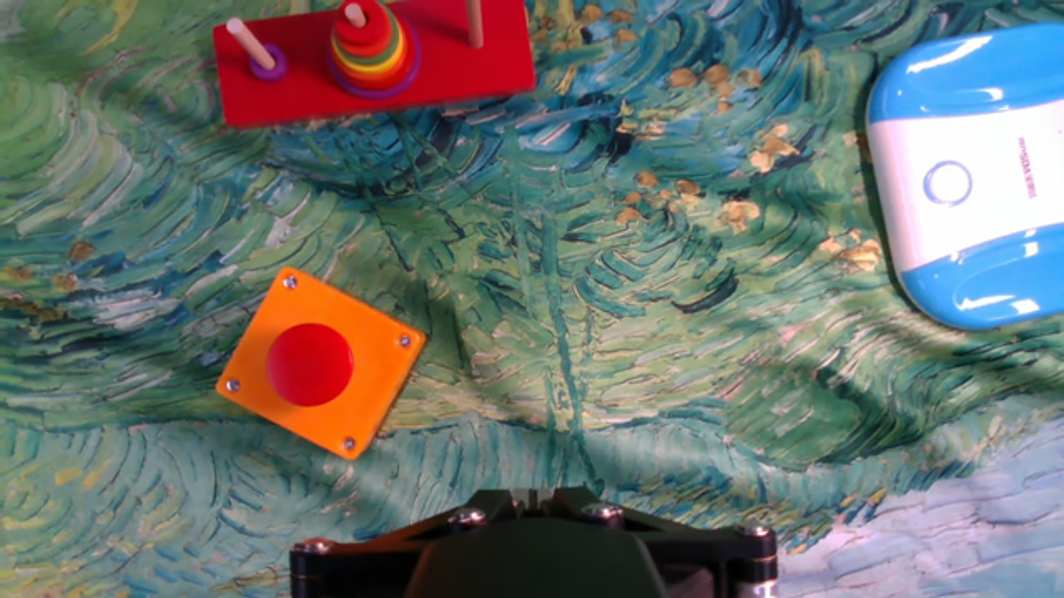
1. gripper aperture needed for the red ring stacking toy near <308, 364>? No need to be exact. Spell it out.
four centimetres
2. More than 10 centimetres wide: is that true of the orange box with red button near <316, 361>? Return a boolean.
false
